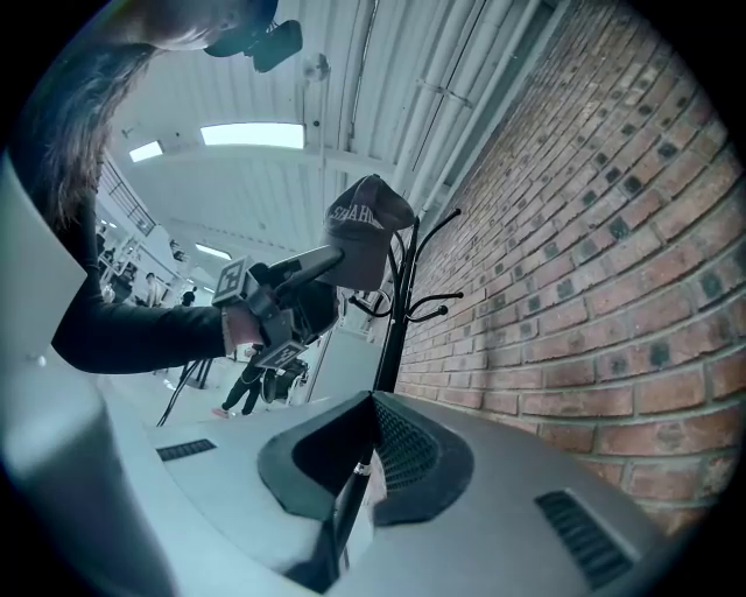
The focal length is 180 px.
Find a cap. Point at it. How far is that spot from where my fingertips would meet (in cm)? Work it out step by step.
Where the fingertips would meet: pixel (361, 382), depth ≈ 10.7 cm
Cap: pixel (363, 229), depth ≈ 25.2 cm
Ahead = object depth - fingertip depth = 25.2 - 10.7 = 14.5 cm
Right of the fingertips ≈ -0.7 cm
Down from the fingertips ≈ -15.9 cm
Total distance = sqrt(ahead^2 + right^2 + down^2) = sqrt(14.5^2 + (-0.7)^2 + (-15.9)^2) = 21.5 cm
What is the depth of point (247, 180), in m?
1.84
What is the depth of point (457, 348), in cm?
63.0
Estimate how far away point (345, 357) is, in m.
1.41
